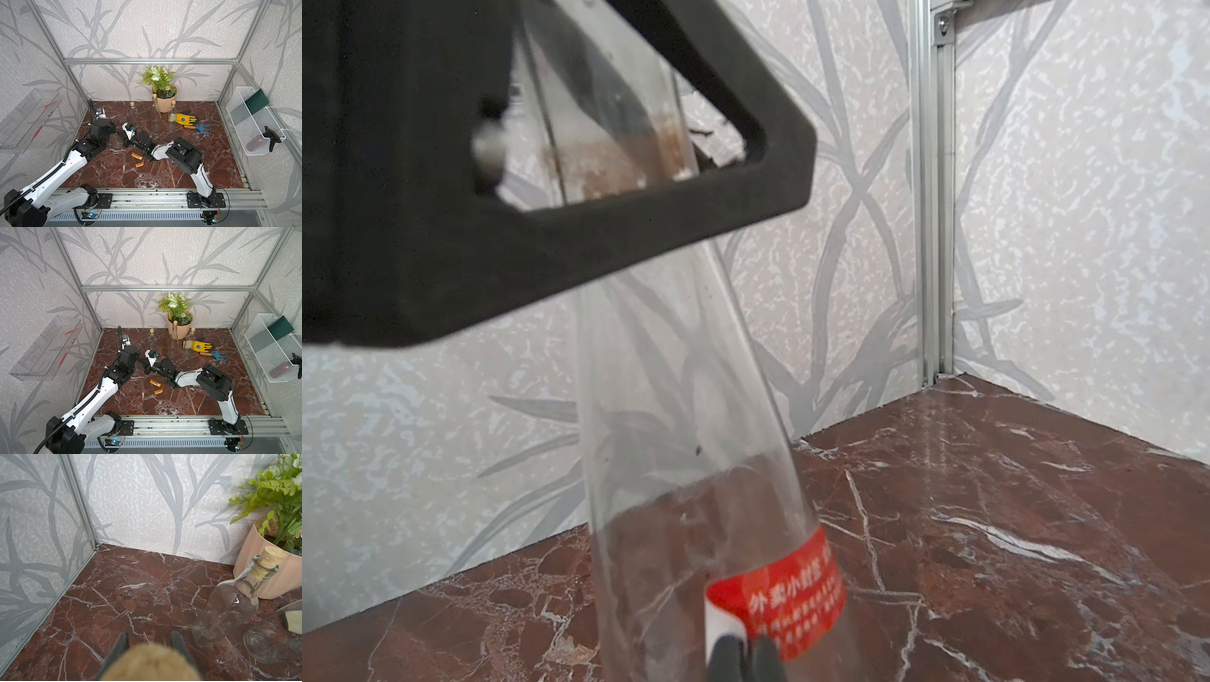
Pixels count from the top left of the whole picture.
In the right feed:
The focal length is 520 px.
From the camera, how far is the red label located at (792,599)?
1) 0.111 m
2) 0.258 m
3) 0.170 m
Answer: 1
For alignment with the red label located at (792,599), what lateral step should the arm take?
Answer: 0.011 m right.
